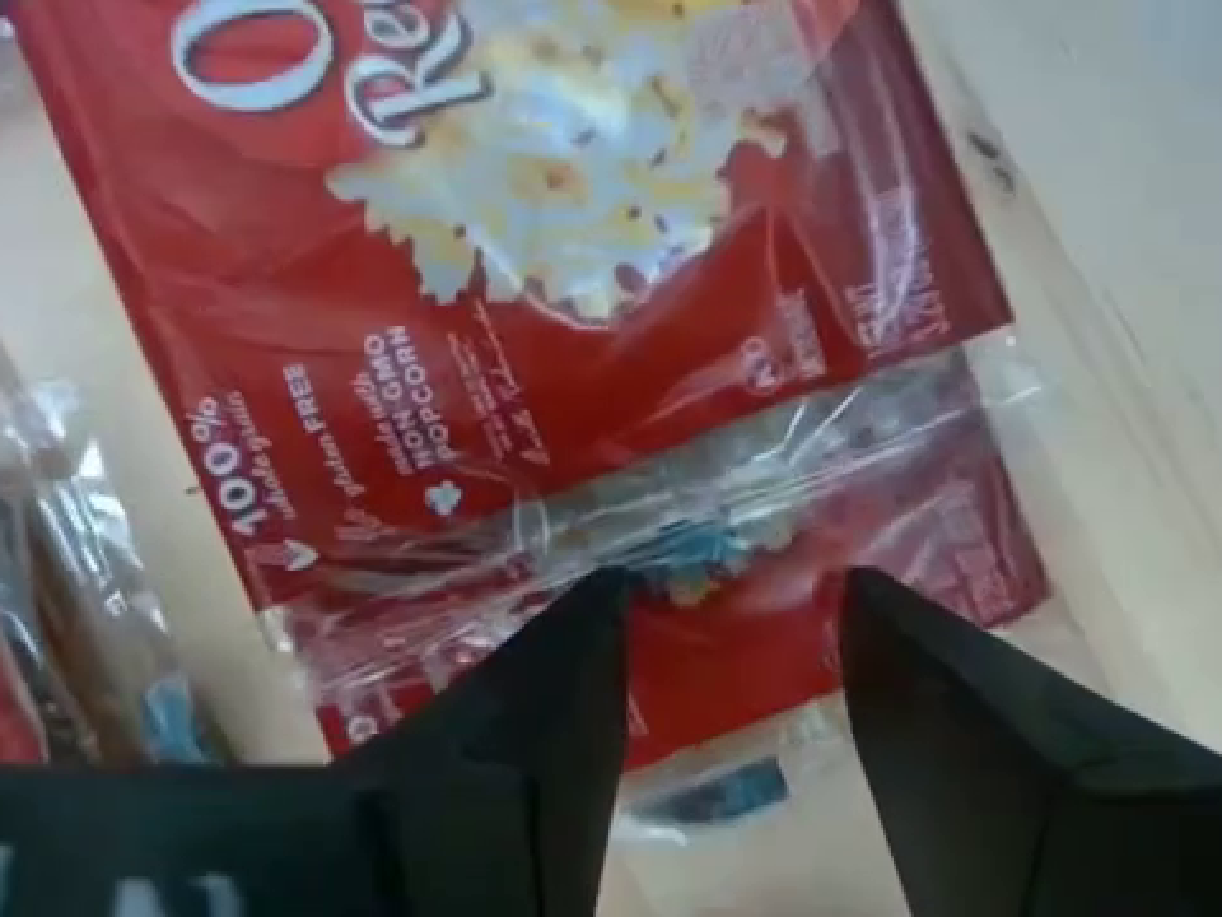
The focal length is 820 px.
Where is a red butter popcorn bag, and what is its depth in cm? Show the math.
Pixel: (510, 233)
Endpoints: (140, 338), (911, 50)
Size in the image = √((911 - 140)² + (338 - 50)²) = 823 px
Actual size ≈ 9.5 cm
Depth = focal length · actual size / size in the image = 820 · 9.5 / 823 = 9.5 cm
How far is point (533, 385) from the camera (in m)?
0.094
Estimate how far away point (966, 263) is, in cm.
9.7
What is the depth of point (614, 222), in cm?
9.3
